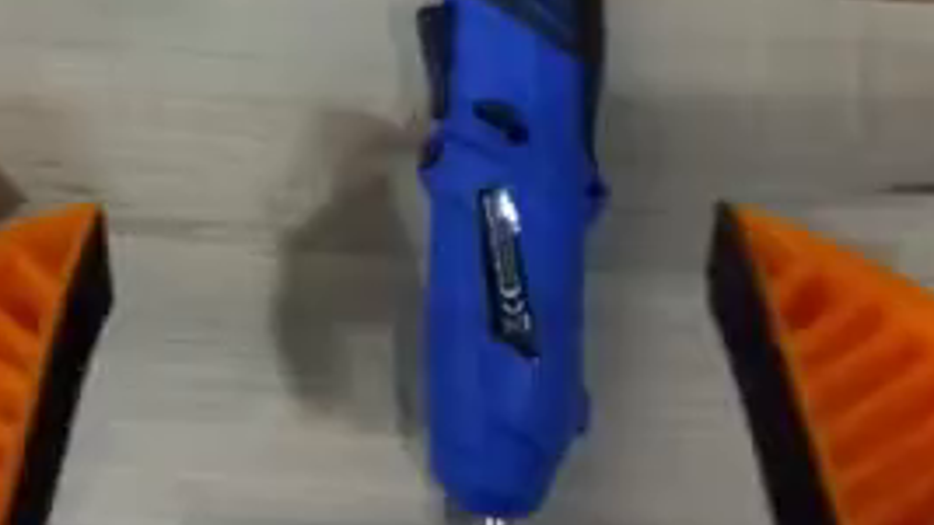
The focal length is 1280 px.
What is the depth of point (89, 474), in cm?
40.9
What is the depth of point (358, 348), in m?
0.408
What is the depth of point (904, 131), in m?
0.408
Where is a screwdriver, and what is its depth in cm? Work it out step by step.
Position in the image: (512, 190)
Edge pixels: (425, 203), (599, 203)
Apparent span = 599 − 425 = 174 px
Actual span ≈ 5.2 cm
Depth = focal length × actual span / apparent span = 1280 × 5.2 / 174 = 38.3 cm
